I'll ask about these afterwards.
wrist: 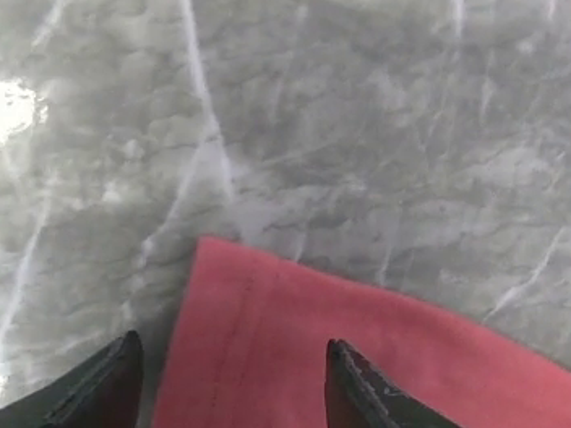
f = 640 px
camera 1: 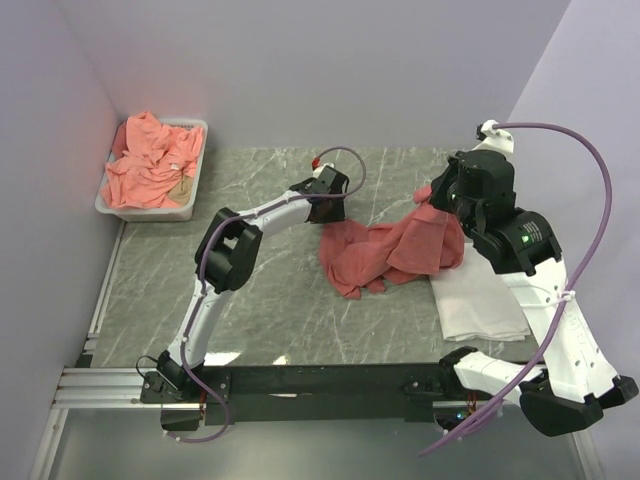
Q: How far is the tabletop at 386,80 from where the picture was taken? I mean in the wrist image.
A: Somewhere near 16 centimetres.
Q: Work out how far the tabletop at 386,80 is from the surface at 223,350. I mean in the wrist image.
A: Just about 8 centimetres.
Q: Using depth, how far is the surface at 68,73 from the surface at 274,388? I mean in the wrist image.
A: The distance is about 9 centimetres.
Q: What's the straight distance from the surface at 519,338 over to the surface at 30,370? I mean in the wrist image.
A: ~13 centimetres
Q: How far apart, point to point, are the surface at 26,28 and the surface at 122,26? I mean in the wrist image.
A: I get 2 centimetres.
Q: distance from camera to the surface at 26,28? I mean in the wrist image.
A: It's about 13 centimetres away.
